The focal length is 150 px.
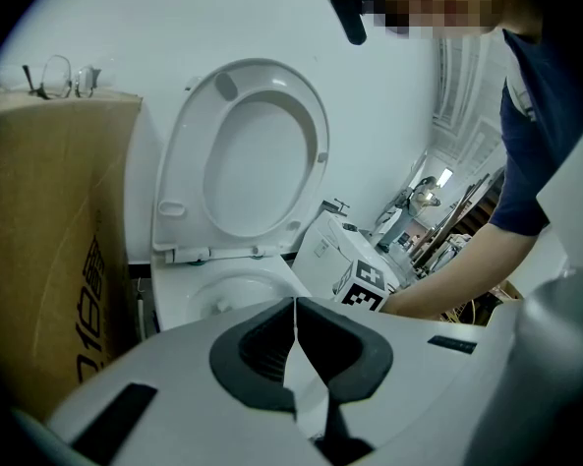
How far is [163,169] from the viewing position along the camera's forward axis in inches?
6.13

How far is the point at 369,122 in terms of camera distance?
69.7 cm

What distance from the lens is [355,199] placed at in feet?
4.091

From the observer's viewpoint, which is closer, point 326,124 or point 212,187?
point 212,187

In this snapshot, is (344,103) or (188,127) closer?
(188,127)

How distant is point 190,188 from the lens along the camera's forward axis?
0.636 feet

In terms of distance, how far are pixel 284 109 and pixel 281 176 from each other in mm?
136

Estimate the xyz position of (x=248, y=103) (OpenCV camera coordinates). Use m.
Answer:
(-0.070, -0.204, 0.184)

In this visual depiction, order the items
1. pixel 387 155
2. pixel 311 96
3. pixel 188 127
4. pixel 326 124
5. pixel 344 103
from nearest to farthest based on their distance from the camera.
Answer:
pixel 188 127, pixel 311 96, pixel 326 124, pixel 344 103, pixel 387 155

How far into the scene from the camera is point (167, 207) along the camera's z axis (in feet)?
0.606

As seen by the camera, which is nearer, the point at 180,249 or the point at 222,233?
the point at 180,249

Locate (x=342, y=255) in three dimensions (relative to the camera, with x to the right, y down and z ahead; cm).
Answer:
(27.2, 12.0, 77.1)

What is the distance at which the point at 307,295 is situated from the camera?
15.64 inches

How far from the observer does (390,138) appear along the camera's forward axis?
96.6cm

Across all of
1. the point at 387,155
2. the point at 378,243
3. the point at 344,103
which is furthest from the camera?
the point at 378,243

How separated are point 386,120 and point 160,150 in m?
1.261

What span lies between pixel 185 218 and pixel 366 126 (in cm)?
99.8

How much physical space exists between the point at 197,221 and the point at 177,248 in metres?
0.063

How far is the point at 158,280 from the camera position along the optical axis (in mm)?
209

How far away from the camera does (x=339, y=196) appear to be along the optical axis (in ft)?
3.381

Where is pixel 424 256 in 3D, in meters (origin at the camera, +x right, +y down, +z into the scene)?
(2.805, 0.530, 2.541)

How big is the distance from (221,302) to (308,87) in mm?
539

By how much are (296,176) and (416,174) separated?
3.193m
